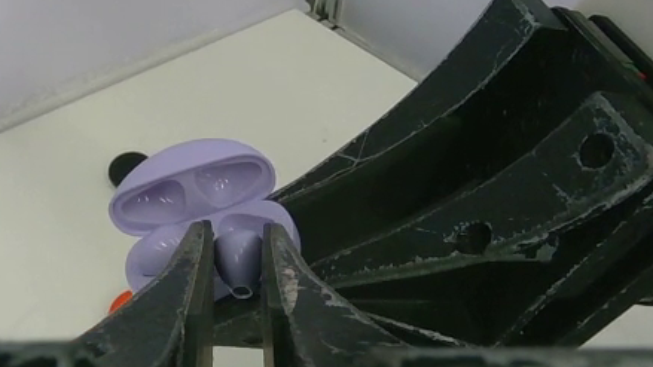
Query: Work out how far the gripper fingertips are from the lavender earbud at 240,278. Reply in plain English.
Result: Measured at the fingertips, my distance to the lavender earbud at 240,278 is 0.013 metres.
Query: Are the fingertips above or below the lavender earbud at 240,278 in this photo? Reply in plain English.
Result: In the photo, the fingertips are above the lavender earbud at 240,278.
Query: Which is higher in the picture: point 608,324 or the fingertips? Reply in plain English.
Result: In the picture, the fingertips appear higher than point 608,324.
